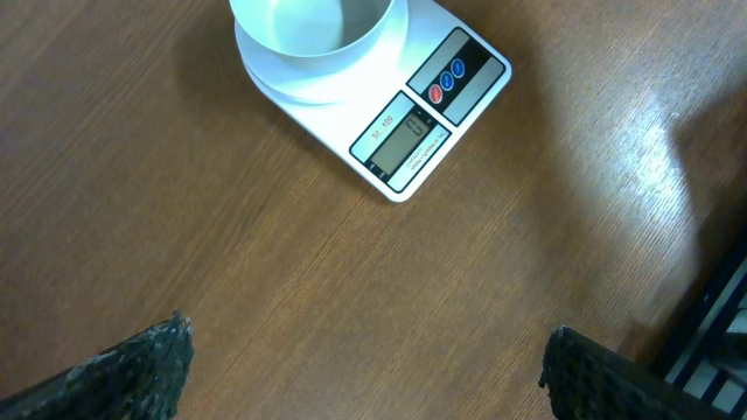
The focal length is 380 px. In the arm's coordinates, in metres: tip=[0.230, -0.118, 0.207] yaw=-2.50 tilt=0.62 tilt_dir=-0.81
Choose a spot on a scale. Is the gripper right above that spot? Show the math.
Scale: pixel (390, 110)
Spot straight below the gripper: (396, 295)
Offset right in the image ≈ -0.004 m
Offset up in the image ≈ 0.149 m
Image right, in the arm's axes = (cos(yaw), sin(yaw)) = (cos(-2.50), sin(-2.50)) = (-0.801, -0.598)
Image up, in the arm's axes = (-sin(yaw), cos(yaw)) = (0.598, -0.801)
Move = offset right * image right + offset up * image up = -0.004 * (-0.801, -0.598) + 0.149 * (0.598, -0.801) = (0.092, -0.117) m
Goal = tip + move = (0.230, -0.118) + (0.092, -0.117) = (0.322, -0.235) m
Distance to move = sqrt(0.092^2 + (-0.117)^2) = 0.149 m
Lined up (within 0.02 m)? 0.149 >= 0.02, so no
